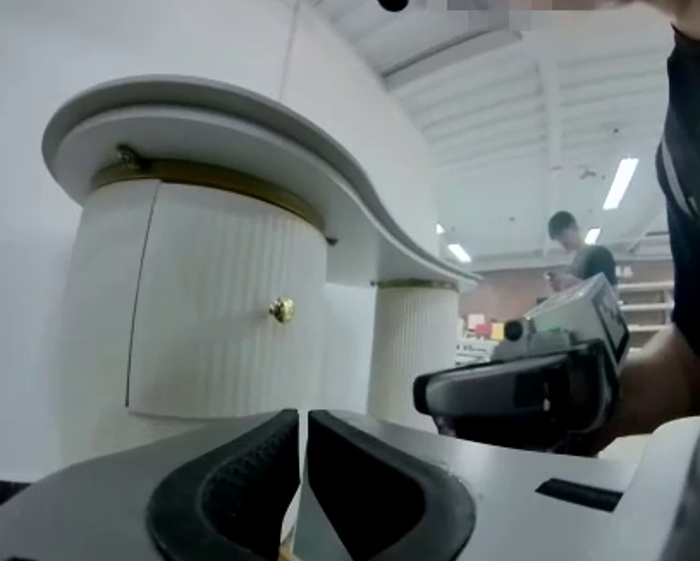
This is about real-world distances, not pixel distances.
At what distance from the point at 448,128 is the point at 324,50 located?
1708mm

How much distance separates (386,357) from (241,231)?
0.70 metres

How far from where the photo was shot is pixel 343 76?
4.666ft

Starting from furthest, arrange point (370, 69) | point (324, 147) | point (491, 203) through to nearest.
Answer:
1. point (491, 203)
2. point (370, 69)
3. point (324, 147)

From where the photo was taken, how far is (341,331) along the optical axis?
3.925ft

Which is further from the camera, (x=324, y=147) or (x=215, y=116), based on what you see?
(x=324, y=147)

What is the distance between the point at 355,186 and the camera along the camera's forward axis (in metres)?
0.32

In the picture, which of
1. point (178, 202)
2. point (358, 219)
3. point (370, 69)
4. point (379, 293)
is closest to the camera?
point (178, 202)

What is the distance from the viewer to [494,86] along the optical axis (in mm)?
1946

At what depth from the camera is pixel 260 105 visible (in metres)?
0.19

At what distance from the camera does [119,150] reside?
181 mm

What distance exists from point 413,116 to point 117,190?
283.7cm

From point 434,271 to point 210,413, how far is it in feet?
2.03

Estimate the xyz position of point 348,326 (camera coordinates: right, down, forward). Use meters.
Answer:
(-0.005, 0.217, 1.235)

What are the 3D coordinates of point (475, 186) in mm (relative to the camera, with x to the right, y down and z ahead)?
(1807, -1311, 3537)

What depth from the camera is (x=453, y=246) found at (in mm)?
5292

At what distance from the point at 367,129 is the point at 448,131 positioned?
4.930 feet

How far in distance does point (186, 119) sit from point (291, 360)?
269mm

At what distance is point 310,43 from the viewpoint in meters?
1.19

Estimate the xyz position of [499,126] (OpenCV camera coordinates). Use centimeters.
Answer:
(162.0, -158.3, 241.5)

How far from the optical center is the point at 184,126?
0.18 meters

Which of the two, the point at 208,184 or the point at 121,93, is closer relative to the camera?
the point at 121,93

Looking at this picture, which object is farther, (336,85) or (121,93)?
(336,85)
